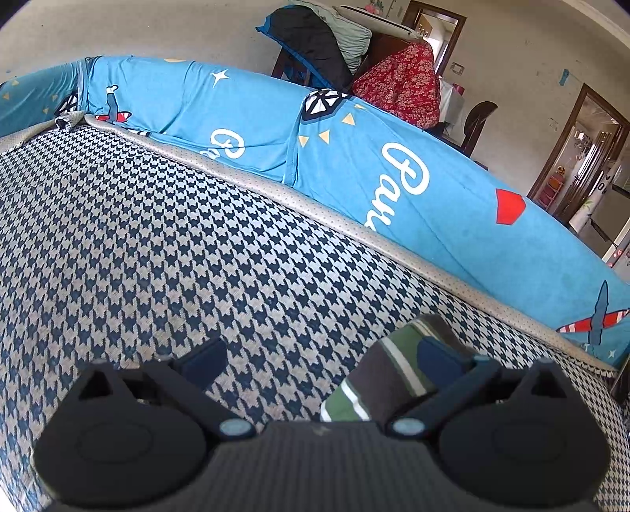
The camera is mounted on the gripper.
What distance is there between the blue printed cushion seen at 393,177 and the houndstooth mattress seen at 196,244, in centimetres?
about 28.5 centimetres
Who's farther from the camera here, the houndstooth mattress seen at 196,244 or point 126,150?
point 126,150
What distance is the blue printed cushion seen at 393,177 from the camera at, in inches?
about 15.9 inches
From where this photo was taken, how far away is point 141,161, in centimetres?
about 41.7 centimetres
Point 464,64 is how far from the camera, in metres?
about 2.708 metres
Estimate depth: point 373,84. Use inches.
about 44.5 inches
